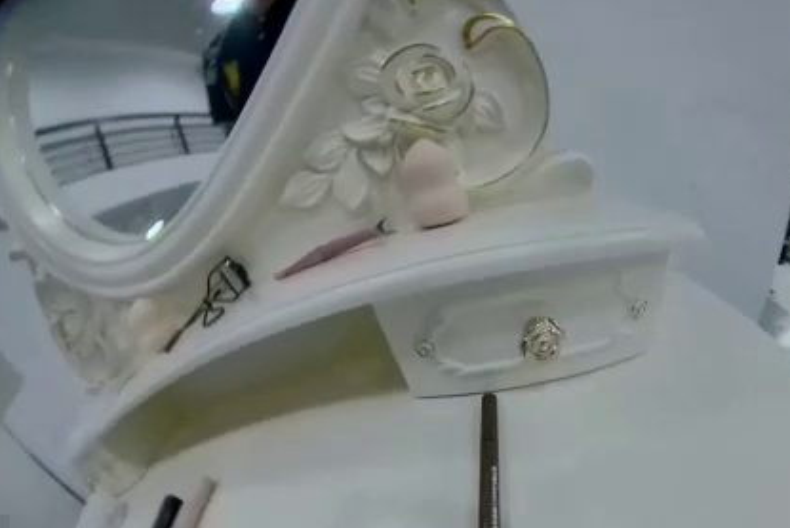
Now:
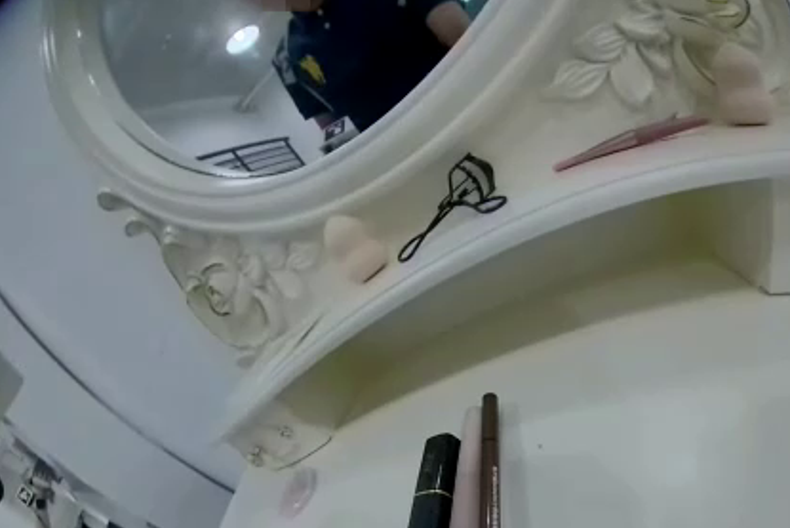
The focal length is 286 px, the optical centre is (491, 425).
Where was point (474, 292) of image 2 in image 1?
[248, 365]
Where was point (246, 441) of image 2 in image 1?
[86, 467]
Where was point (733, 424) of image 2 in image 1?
[311, 516]
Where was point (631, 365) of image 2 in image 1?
[292, 454]
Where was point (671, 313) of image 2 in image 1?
[343, 409]
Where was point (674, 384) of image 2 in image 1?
[301, 476]
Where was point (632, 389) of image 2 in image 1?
[280, 476]
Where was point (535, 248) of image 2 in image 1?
[285, 335]
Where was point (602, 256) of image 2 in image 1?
[339, 344]
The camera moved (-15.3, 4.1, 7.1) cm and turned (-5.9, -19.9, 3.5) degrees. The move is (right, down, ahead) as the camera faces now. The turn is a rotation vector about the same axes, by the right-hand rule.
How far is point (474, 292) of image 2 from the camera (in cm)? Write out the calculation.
Same point in image 1: (248, 365)
Lens distortion: too large to triangulate
Depth: about 25.3 cm
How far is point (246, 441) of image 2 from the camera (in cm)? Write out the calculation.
Same point in image 1: (86, 467)
Lens distortion: too large to triangulate
Depth: about 26.5 cm
